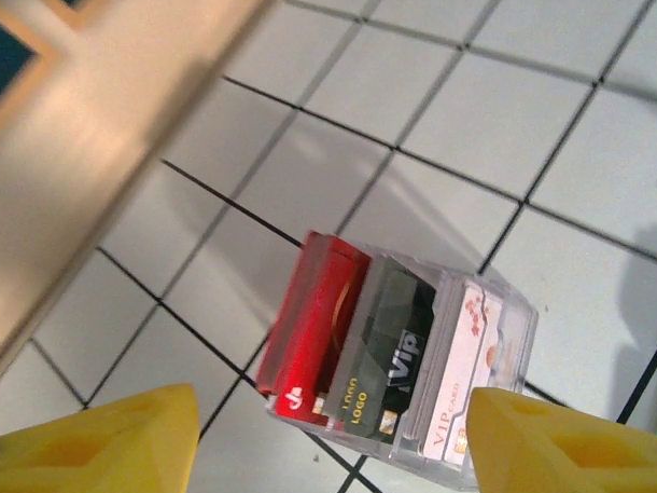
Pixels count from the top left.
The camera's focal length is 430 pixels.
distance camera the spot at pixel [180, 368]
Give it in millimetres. 317
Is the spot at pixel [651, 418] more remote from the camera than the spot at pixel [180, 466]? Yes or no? Yes
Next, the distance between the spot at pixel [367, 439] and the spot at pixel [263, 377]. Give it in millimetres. 61
